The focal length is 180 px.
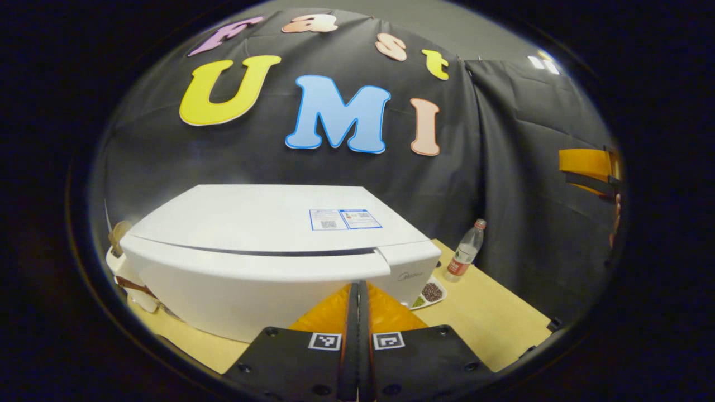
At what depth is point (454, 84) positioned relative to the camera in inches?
28.74

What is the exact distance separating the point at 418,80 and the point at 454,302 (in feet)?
3.373

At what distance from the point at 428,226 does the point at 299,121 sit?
31.33 inches

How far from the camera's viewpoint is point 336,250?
17.4 cm

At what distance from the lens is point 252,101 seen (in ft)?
1.294

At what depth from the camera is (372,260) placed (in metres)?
0.167

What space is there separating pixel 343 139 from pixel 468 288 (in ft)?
2.312

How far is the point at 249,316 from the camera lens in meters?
0.136

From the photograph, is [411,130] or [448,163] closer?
[411,130]

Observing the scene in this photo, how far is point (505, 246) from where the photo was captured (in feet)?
2.212

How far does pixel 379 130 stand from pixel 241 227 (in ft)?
1.982

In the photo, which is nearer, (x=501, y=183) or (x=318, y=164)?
(x=318, y=164)

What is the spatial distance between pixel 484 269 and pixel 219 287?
3.569ft

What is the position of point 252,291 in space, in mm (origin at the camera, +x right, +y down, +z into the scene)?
(-98, 92, 124)

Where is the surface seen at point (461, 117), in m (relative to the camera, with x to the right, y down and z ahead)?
(0.595, -0.566, 0.789)

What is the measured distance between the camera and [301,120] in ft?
1.635

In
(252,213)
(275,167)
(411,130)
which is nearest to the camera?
(252,213)

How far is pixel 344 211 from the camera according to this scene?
27.6 centimetres

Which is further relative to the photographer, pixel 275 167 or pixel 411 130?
pixel 411 130

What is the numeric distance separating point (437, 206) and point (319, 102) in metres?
0.752

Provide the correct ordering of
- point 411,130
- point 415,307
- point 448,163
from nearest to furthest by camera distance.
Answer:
point 415,307 → point 411,130 → point 448,163

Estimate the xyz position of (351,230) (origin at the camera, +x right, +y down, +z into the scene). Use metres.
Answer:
(-0.009, 0.037, 0.218)

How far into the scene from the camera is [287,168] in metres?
0.529
